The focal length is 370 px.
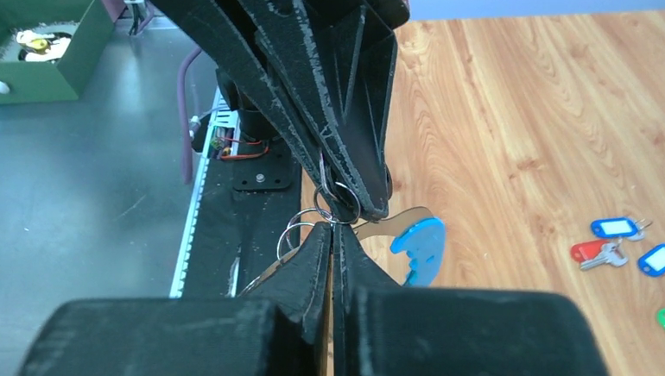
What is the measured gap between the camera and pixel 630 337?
1.124 feet

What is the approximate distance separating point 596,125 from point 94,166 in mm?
665

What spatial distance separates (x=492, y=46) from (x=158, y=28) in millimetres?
570

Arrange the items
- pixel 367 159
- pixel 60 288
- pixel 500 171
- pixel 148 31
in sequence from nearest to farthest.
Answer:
pixel 367 159, pixel 60 288, pixel 500 171, pixel 148 31

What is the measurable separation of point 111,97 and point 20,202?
19.2 cm

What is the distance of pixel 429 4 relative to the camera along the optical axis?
2.149ft

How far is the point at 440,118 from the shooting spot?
0.51 m

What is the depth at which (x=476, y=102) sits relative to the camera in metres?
0.52

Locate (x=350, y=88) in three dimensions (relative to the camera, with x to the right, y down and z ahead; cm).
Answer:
(0.7, -3.7, 13.7)

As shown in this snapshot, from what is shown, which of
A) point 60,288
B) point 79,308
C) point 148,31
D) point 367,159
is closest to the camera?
point 79,308

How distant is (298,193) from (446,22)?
1.382 ft

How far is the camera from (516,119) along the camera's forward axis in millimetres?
503

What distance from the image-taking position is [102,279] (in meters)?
0.39

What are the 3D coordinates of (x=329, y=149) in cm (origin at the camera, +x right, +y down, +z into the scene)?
(-0.1, -1.3, 13.0)

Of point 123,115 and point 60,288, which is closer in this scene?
point 60,288

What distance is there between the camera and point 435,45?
23.63 inches

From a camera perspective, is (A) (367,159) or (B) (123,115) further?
(B) (123,115)

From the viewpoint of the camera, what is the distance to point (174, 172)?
18.44 inches

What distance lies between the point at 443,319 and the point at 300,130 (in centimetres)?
10.5

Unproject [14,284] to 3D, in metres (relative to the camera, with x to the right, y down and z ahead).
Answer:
(-0.340, 0.103, 0.391)

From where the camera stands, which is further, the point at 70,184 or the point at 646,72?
the point at 646,72

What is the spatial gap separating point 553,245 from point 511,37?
37.7 cm

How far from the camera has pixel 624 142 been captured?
473 millimetres
